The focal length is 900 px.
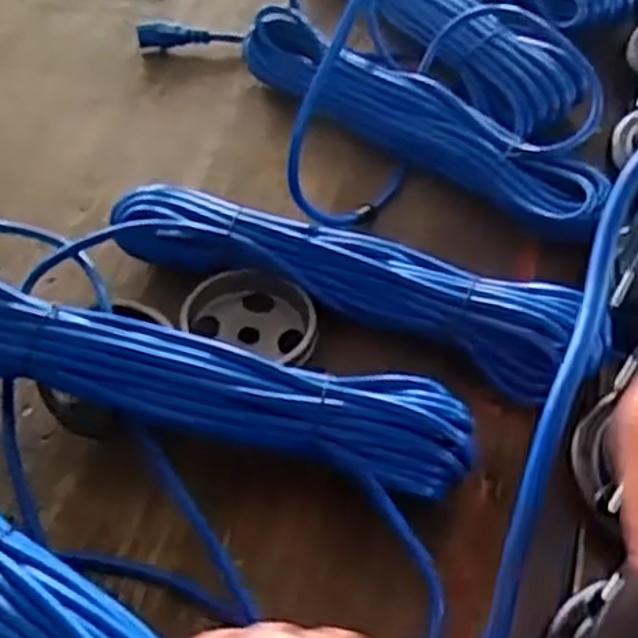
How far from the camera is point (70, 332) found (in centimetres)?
53.2

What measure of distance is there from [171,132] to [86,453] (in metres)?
0.31

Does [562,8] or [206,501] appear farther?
[562,8]

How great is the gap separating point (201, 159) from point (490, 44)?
0.896 feet

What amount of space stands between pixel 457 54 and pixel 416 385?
1.260ft

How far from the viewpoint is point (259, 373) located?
53.6 cm

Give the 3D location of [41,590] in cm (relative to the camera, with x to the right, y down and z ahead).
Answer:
(-13.3, 13.1, 44.3)

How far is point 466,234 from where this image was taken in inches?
27.84

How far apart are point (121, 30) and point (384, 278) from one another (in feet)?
1.41

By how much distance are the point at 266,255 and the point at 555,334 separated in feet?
0.66

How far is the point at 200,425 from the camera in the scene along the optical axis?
53.1 centimetres

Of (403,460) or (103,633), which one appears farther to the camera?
(403,460)

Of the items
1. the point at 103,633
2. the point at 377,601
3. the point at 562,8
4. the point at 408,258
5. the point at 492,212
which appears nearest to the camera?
the point at 103,633

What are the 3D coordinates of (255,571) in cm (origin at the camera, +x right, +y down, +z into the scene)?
(-3.6, 14.4, 51.8)

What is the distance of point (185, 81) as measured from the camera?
0.81 metres

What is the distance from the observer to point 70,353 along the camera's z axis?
0.53 metres

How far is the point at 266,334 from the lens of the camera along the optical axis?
0.62 meters

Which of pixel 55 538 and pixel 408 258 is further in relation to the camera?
pixel 408 258

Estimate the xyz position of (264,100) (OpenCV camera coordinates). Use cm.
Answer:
(-4.7, -19.0, 78.4)

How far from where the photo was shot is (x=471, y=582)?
0.54 metres

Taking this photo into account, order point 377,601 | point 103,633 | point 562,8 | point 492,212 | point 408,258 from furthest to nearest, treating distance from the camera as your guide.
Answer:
point 562,8
point 492,212
point 408,258
point 377,601
point 103,633

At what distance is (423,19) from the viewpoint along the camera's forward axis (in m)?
0.82

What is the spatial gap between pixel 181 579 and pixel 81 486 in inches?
3.56
